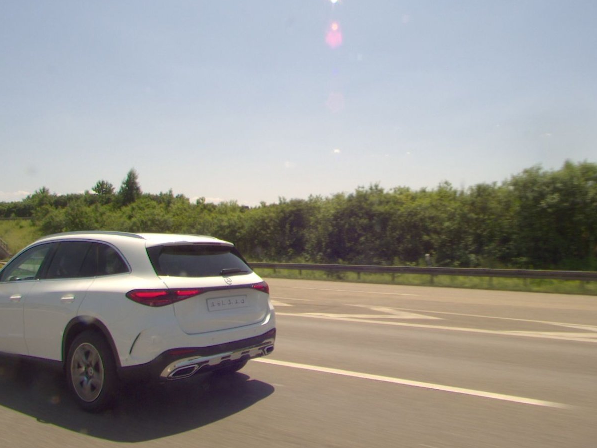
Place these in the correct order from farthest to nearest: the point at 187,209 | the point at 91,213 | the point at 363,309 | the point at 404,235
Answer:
the point at 91,213, the point at 187,209, the point at 404,235, the point at 363,309

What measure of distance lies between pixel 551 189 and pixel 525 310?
11.0 metres

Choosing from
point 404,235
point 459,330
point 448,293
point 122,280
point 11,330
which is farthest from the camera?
point 404,235

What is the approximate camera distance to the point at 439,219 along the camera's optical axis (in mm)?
24742

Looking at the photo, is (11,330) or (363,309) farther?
(363,309)

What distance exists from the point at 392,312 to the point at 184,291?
817 centimetres

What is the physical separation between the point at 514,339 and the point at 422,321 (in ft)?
7.86

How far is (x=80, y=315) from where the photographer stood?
15.4 ft

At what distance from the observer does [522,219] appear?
22.1 meters

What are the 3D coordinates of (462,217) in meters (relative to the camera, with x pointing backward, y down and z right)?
(-24.07, -0.32, 8.20)

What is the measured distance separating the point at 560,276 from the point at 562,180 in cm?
511

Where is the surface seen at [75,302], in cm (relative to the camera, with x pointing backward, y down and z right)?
(-480, 72, -210)

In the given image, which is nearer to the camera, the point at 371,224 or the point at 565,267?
the point at 565,267

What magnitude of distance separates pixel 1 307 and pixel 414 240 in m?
23.0

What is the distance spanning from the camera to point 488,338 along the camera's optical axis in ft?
26.3

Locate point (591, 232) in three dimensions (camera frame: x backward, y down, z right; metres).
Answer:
(-19.86, 0.33, 12.35)

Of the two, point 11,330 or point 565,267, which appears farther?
point 565,267

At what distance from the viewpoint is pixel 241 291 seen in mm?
3799

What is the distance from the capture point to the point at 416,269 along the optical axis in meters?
21.0

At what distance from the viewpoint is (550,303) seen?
43.2ft

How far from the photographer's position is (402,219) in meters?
26.5

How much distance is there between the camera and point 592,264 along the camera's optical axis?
1931 centimetres

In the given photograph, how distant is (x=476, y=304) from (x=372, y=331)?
556cm
